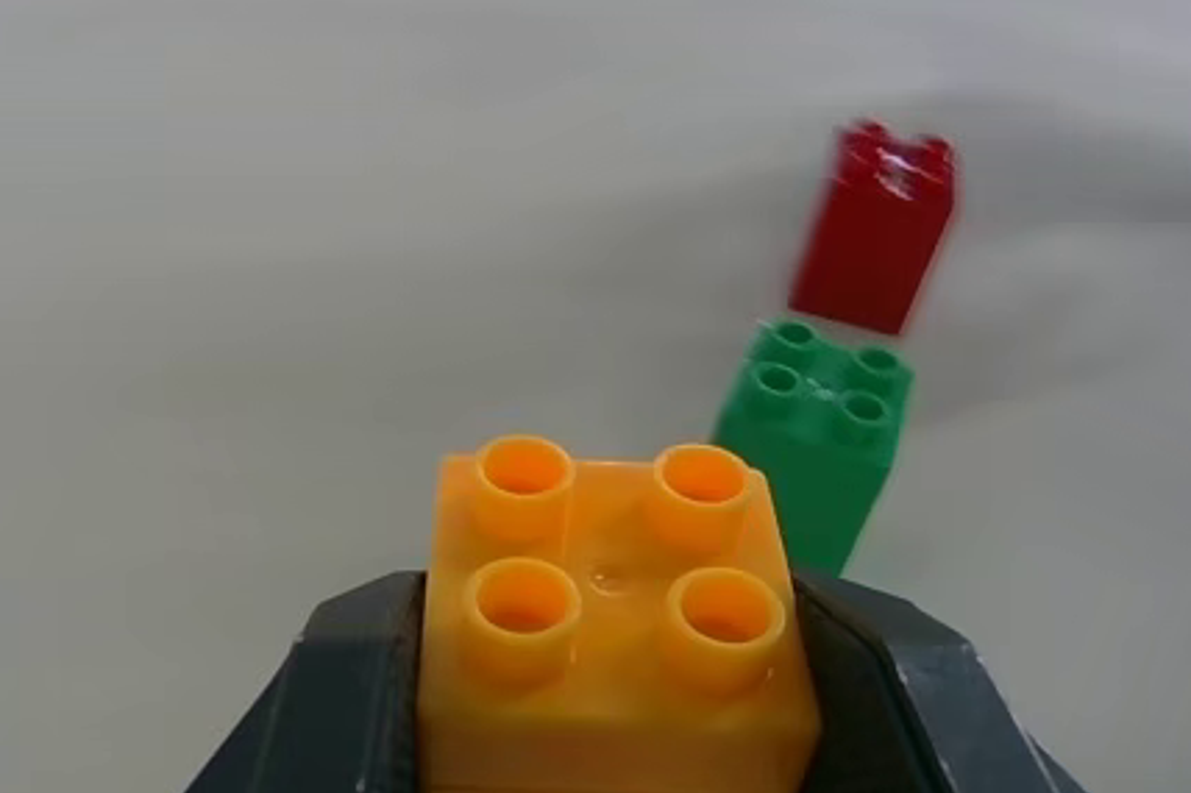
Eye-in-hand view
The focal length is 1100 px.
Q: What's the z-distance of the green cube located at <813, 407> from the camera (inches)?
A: The depth is 8 inches.
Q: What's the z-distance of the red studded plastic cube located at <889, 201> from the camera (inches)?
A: The depth is 10 inches.
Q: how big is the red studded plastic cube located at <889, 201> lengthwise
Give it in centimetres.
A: Around 5 centimetres long.
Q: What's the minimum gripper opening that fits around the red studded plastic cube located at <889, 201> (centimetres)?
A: About 3 centimetres, judging by the image.
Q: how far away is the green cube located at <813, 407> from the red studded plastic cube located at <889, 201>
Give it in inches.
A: About 3 inches.
